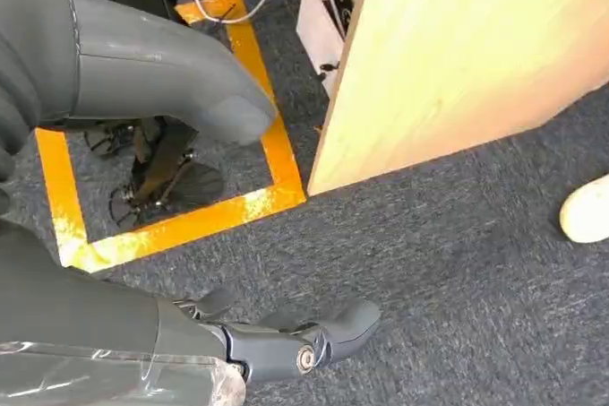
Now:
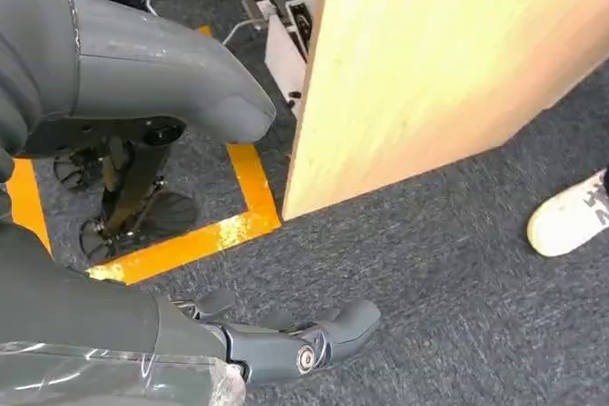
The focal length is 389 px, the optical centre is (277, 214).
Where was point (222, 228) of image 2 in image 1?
[247, 201]
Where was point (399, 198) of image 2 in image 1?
[428, 178]
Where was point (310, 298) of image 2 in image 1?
[331, 273]
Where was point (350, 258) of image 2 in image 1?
[374, 236]
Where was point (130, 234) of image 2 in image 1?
[158, 203]
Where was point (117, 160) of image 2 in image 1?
[149, 132]
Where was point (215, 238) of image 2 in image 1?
[240, 211]
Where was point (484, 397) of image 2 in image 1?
[500, 380]
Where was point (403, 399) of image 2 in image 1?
[418, 377]
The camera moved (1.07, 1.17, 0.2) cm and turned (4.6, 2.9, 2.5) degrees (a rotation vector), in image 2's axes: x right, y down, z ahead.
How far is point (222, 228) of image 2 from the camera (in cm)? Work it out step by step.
Same point in image 1: (247, 201)
Lens distortion: small
With the camera's turn undone = (247, 201) rotated by (-4.6, -2.9, -2.5) degrees = (227, 234)
Shift in y = 234 − 228 = 6 px, too small to triangulate
Depth by eye ≈ 82.8 cm
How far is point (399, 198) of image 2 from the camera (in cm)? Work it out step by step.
Same point in image 1: (428, 178)
Lens distortion: small
With the camera's turn undone = (428, 178) rotated by (-4.6, -2.9, -2.5) degrees = (404, 204)
Shift in y = 204 − 198 = 6 px, too small to triangulate
Depth by eye ≈ 89.3 cm
